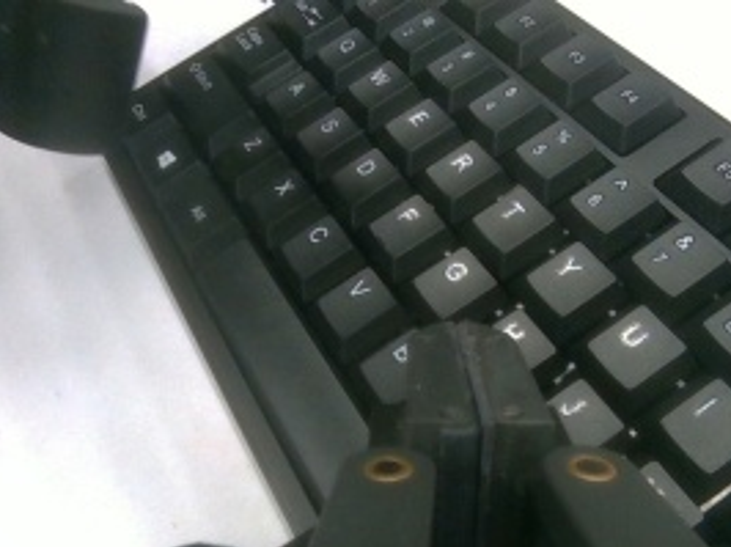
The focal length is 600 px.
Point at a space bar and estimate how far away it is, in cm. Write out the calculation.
Position in the image: (311, 416)
Edge pixels: (252, 386), (317, 351)
Apparent size = √((317 − 252)² + (386 − 351)²) = 74 px
True size ≈ 1.6 cm
Depth = focal length × true size / apparent size = 600 × 1.6 / 74 = 13.0 cm
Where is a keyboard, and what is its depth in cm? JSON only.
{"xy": [410, 163], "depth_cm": 14.5}
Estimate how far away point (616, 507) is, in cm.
5.8
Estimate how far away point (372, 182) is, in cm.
14.3
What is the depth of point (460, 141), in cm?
14.6
